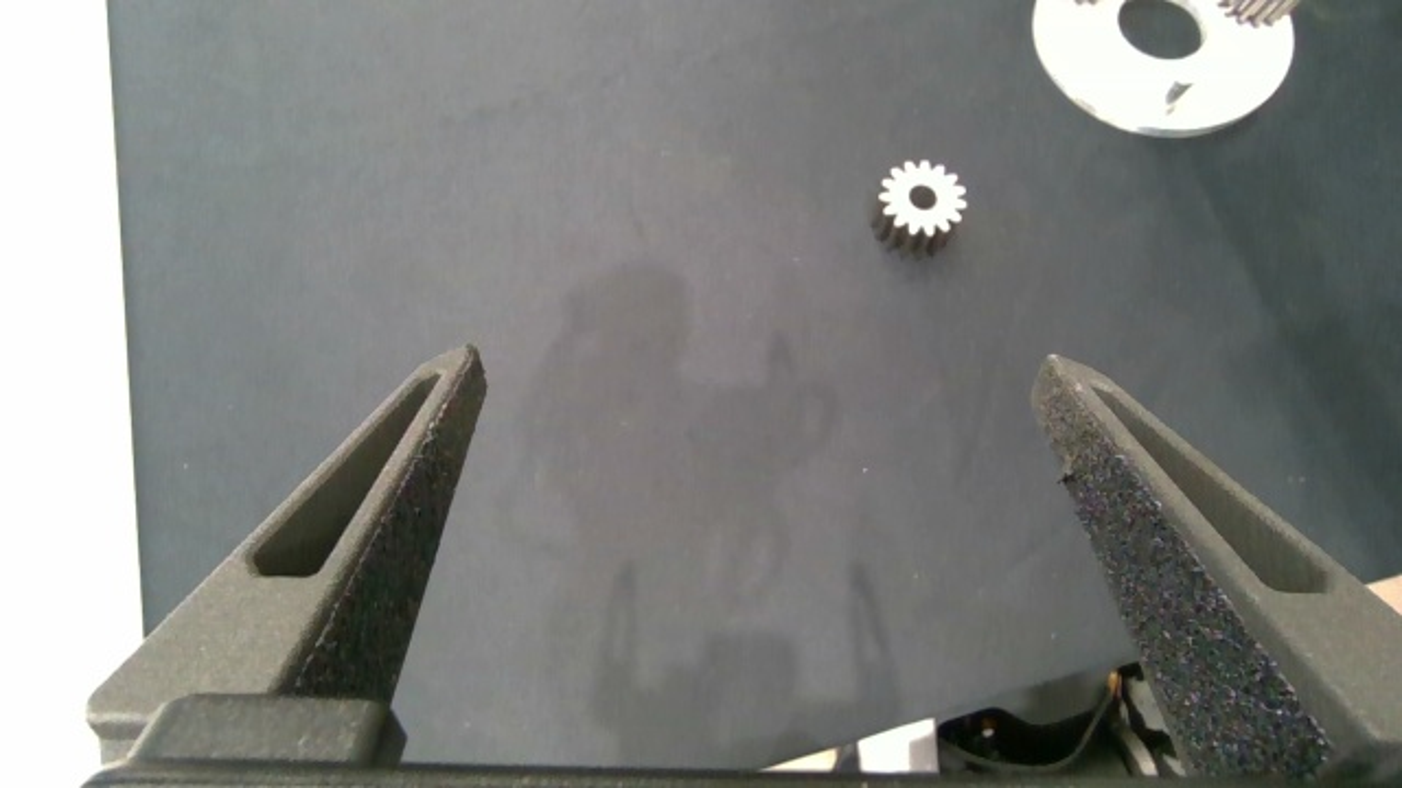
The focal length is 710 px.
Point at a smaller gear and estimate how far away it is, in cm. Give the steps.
Location: (923, 204)
Edges: (907, 252), (932, 166)
Size in pixels = sqrt((932 - 907)**2 + (252 - 166)**2) = 90 px
Actual size ~ 4.6 cm
Distance from the camera = focal length * actual size / size in pixels = 710 * 4.6 / 90 = 36.3 cm
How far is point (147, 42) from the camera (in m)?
0.431
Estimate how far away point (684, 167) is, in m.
0.394
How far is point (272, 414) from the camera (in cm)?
36.1
